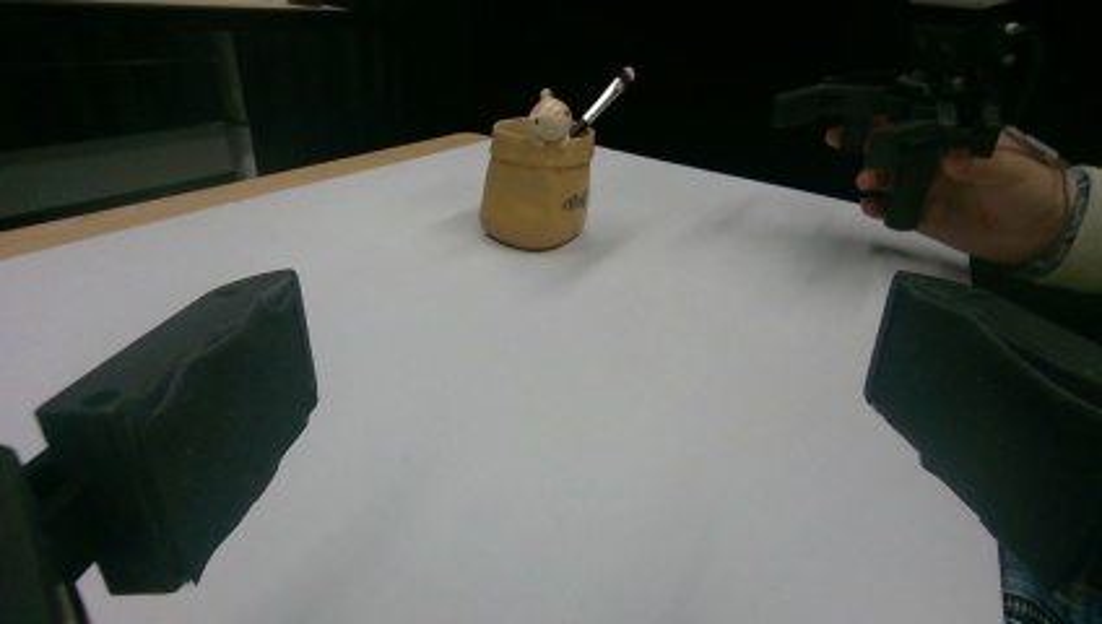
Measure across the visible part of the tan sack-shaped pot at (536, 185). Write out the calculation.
Actual size ≈ 7.1 cm
Opposite edges: (529, 247), (542, 143)
Size in pixels = √((542 − 529)² + (247 − 143)²) = 105 px
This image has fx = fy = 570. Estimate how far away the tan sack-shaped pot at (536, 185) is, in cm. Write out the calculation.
Depth = focal length × actual size / size in pixels = 570 × 7.1 / 105 = 38.5 cm
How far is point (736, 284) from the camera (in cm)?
39.0
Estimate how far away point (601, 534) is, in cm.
20.0
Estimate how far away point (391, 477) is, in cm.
21.5
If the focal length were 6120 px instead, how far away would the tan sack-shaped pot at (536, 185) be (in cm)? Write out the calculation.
Depth = focal length × actual size / size in pixels = 6120 × 7.1 / 105 = 413.8 cm
